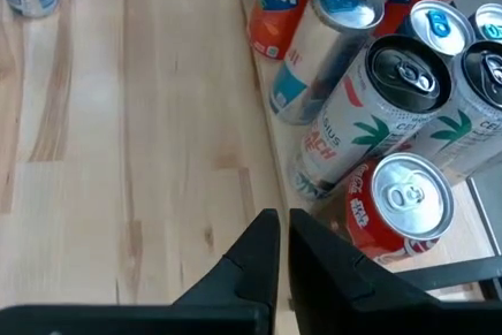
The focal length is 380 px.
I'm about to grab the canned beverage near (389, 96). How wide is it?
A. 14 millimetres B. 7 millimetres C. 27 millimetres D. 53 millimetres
D.
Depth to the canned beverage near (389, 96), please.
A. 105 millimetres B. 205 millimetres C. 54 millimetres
B.
